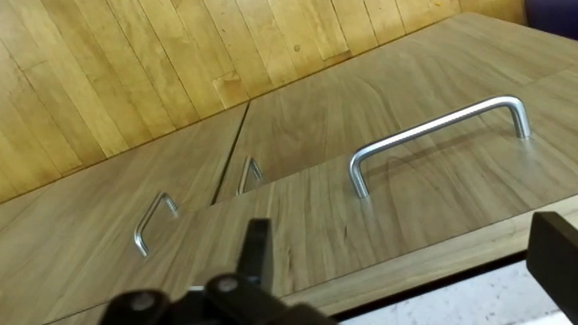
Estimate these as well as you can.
1. Find the distance between point (145, 69) and the camera. Answer in mm.
1011mm
2. Find the distance between point (180, 163) and the camera. Answer in mm.
744mm
3. Find the distance between point (201, 50) and the camera. Answer in mm.
995mm
4. Find the distance between point (427, 78) and the camera. Answer in mm.
644mm
5. Find the distance between point (29, 116) and the camera. Answer in mm.
1054mm
6. Find the distance between point (450, 60) and the camera. Answer in mm.
675mm
7. Distance of point (93, 305) from the lens (mm)?
429mm
8. Measure point (93, 305) to point (427, 78), straight line. Answer in mm.
484mm
